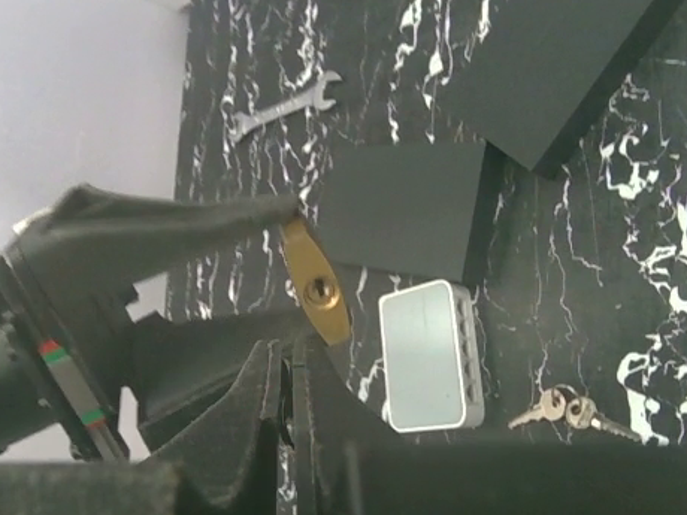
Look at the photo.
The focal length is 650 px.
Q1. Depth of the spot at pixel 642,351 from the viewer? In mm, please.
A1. 383 millimetres

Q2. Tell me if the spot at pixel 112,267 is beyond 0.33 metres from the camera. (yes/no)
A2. no

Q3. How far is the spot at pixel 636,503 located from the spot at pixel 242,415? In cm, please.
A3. 7.0 centimetres

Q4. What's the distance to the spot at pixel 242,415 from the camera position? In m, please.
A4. 0.096 metres

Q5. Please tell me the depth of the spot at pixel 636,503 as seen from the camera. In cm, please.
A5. 3.4 centimetres

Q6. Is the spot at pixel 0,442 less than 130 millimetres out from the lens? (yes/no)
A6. no

